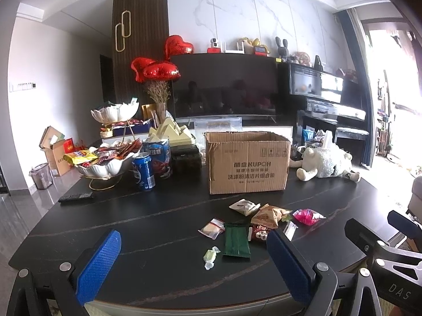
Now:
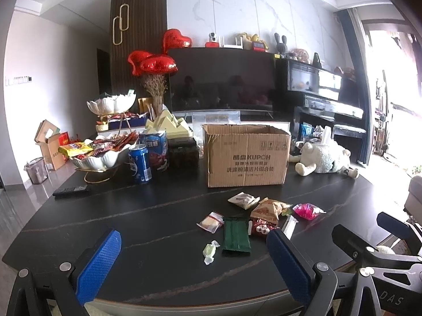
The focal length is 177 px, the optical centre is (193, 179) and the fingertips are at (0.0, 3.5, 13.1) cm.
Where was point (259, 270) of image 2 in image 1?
[259, 275]
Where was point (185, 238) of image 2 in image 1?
[187, 243]
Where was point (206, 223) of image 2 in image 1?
[207, 229]
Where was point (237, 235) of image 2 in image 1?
[238, 241]
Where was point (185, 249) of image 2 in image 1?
[187, 255]
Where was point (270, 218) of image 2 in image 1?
[270, 224]
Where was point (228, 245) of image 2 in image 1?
[228, 251]
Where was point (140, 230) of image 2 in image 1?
[143, 235]
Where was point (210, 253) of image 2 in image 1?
[210, 258]
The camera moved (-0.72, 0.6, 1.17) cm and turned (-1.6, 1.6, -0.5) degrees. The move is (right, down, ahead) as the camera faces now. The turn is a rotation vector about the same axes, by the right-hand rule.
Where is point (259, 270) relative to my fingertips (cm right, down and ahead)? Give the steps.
In image 1: (259, 275)
Lens distortion: too large to triangulate
Depth ≈ 25.2 cm
Right of the camera ≈ 11.0 cm
Down from the camera ≈ 15.3 cm
From the fingertips = (right, down, depth) − fingertips = (11.0, 15.3, 25.2) − (0.0, 3.5, 13.1) = (11.0, 11.8, 12.1) cm
Between the fingers? no
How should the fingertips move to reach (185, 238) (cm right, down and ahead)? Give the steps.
In image 1: (187, 243)
Lens distortion: small
Corrected for the turn = (187, 243) rotated by (1.6, -1.6, 0.5) degrees = (182, 237)
Shift in x = 182 − 185 = -3 px, too small to triangulate
Depth ≈ 33.2 cm
Right of the camera ≈ -1.6 cm
Down from the camera ≈ 11.5 cm
From the fingertips = (right, down, depth) − fingertips = (-1.6, 11.5, 33.2) − (0.0, 3.5, 13.1) = (-1.6, 8.0, 20.1) cm
Between the fingers? no
